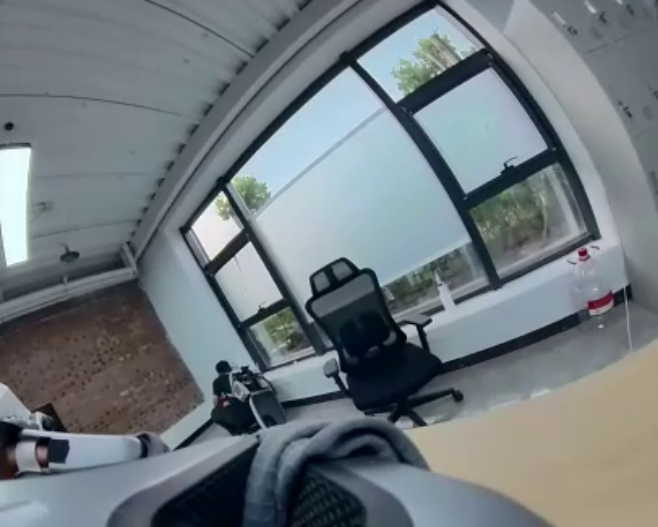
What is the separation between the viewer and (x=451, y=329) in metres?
1.688

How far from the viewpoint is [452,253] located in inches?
75.43

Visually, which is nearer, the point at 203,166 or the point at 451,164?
the point at 451,164

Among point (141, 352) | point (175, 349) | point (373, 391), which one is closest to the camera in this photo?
point (373, 391)

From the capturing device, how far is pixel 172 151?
2.025 metres

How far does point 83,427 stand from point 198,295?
6.822ft

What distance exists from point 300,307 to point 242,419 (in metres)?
1.236

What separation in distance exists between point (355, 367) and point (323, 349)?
2.883 ft

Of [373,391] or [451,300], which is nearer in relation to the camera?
[373,391]

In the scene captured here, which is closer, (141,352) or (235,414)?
(235,414)

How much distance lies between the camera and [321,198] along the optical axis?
220.4 cm

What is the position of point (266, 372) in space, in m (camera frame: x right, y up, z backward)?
(-0.710, -1.282, -2.622)

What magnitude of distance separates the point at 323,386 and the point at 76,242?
312.8 centimetres

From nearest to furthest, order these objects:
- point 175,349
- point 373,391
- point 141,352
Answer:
point 373,391
point 141,352
point 175,349

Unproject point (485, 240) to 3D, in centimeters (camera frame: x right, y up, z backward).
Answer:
(116.9, 20.3, -179.3)

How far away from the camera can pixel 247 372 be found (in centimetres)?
202.0

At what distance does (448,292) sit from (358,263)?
76.1 cm

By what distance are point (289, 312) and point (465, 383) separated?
5.662 feet

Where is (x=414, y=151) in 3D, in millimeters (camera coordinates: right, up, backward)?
(661, 857, -1883)

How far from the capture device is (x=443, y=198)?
1.868 meters

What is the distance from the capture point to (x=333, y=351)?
2345 mm

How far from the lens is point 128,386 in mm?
2058

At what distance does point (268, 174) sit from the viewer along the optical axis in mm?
2345
